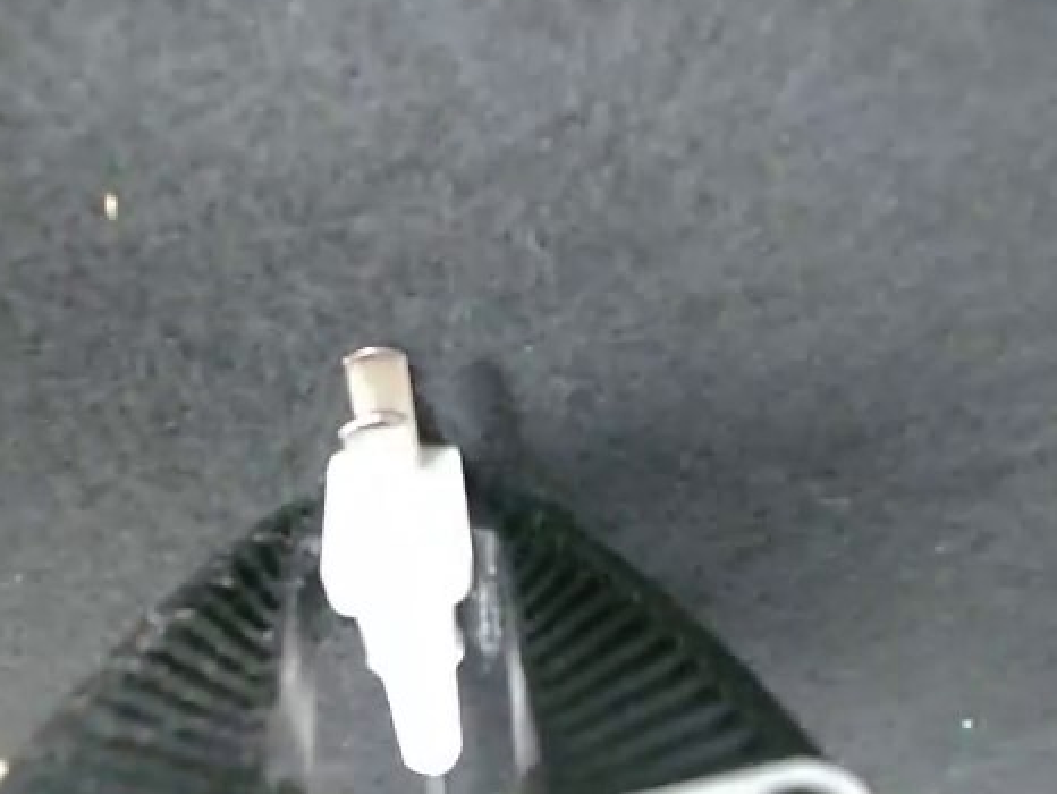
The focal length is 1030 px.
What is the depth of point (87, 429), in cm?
14.1
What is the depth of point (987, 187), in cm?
11.7
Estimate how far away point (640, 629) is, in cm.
9.9
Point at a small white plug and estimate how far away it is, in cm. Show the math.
Pixel: (411, 513)
Edge pixels: (320, 556), (470, 565)
Size in the image = sqrt((470 - 320)^2 + (565 - 556)^2) = 150 px
Physical size ≈ 1.7 cm
Distance = focal length * physical size / size in the image = 1030 * 1.7 / 150 = 11.7 cm
